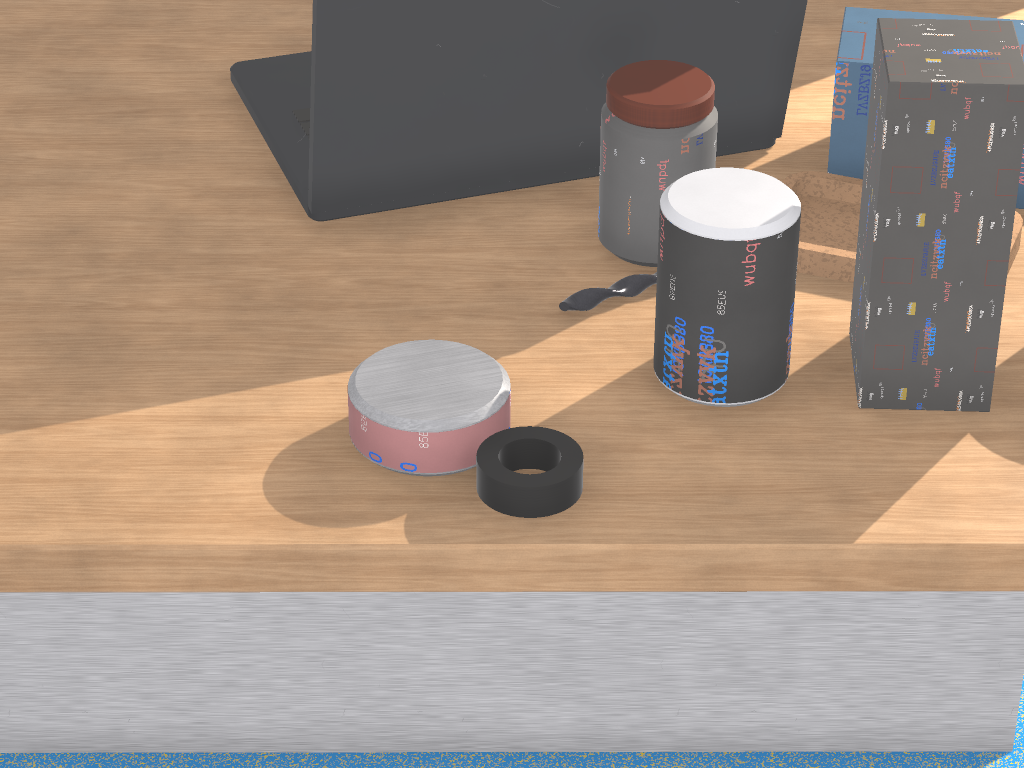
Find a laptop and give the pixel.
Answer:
(496, 91)

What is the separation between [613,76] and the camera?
146.8 cm

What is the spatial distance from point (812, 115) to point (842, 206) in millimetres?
127

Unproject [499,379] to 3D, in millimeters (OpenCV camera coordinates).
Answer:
(-7, -2, 1331)

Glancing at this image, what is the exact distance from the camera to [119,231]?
1530mm

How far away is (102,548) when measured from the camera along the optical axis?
1.267 meters

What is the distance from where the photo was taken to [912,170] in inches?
50.85

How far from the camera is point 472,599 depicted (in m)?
2.159

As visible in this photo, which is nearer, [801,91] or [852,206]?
[852,206]

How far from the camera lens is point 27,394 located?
138.1 cm

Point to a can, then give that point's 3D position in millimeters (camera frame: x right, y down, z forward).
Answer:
(427, 406), at (-43, 12, 1309)

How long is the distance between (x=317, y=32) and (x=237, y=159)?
0.190 m

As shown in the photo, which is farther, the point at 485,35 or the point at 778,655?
the point at 778,655

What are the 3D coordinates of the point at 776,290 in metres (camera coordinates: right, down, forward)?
(0.139, -0.049, 1.339)

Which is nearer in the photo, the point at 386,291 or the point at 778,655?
the point at 386,291

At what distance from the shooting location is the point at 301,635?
7.150 feet

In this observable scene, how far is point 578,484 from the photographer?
129.6 centimetres

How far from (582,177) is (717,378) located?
0.872ft

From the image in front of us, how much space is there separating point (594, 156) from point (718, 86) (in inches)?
3.43
